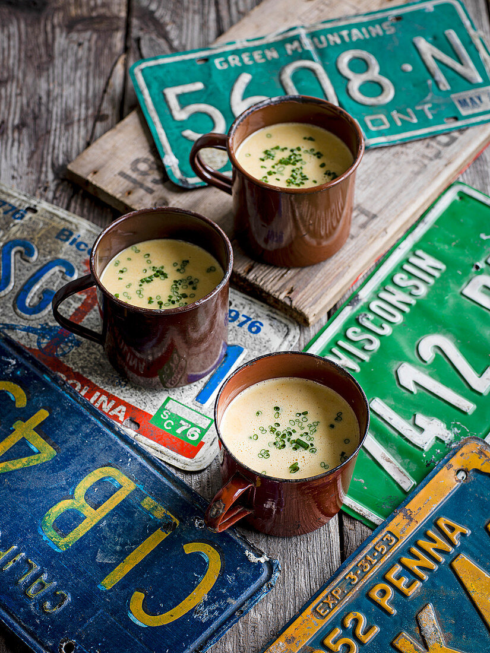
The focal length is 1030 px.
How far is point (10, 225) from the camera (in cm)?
82.2
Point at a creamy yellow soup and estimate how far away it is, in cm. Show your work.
Position in the image: (290, 428)
Opposite edges: (220, 424), (359, 431)
Size in pixels = sqrt((359 - 220)^2 + (431 - 424)^2) = 139 px
Physical size: about 9.0 cm
Distance from the camera = focal length * physical size / size in pixels = 1030 * 9.0 / 139 = 66.7 cm
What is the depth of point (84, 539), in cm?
66.5
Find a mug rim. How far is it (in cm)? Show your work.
Position in the image: (323, 363)
Opposite edges: (215, 408), (367, 425)
Size in pixels = sqrt((367 - 215)^2 + (425 - 408)^2) = 153 px
Physical size: about 9.2 cm
Distance from the camera = focal length * physical size / size in pixels = 1030 * 9.2 / 153 = 61.9 cm
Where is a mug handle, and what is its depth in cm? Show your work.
Position in the image: (66, 320)
Opposite edges: (69, 281), (82, 337)
Size in pixels = sqrt((82 - 69)^2 + (337 - 281)^2) = 57 px
Physical size: about 3.9 cm
Distance from the camera = focal length * physical size / size in pixels = 1030 * 3.9 / 57 = 70.5 cm
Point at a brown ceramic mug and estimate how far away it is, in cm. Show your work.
Position in the image: (280, 492)
Opposite edges: (262, 531), (312, 354)
Size in pixels = sqrt((312 - 262)^2 + (531 - 354)^2) = 184 px
Physical size: about 11.5 cm
Distance from the camera = focal length * physical size / size in pixels = 1030 * 11.5 / 184 = 64.4 cm
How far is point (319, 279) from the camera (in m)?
0.783
